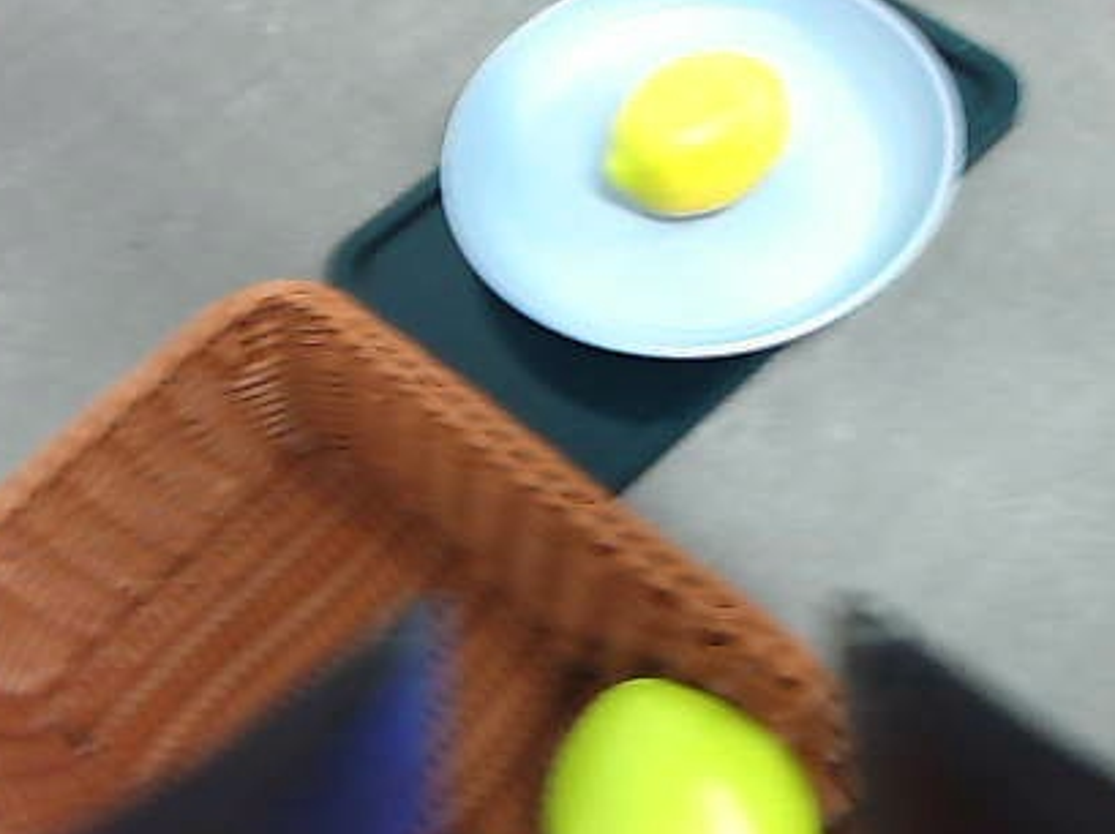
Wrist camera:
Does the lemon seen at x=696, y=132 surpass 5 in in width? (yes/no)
No.
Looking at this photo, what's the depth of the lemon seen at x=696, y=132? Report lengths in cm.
46.1 cm.
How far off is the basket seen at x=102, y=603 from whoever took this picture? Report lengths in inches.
17.0 in.
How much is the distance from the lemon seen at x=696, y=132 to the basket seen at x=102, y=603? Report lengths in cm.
27.0 cm.
